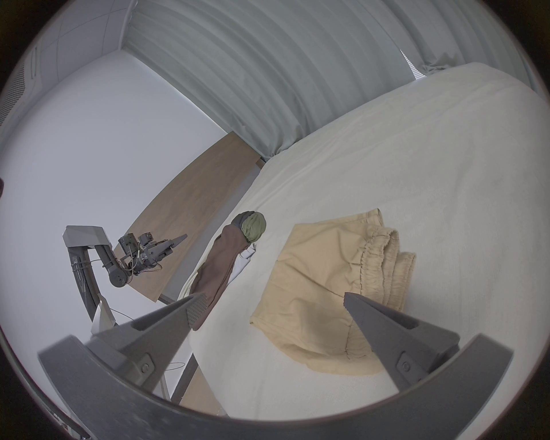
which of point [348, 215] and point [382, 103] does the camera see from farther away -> point [382, 103]
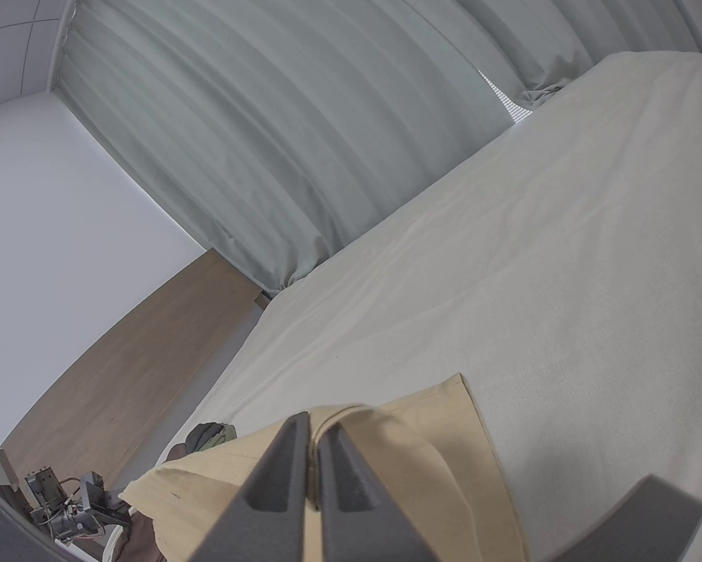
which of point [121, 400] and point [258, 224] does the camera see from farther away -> point [258, 224]
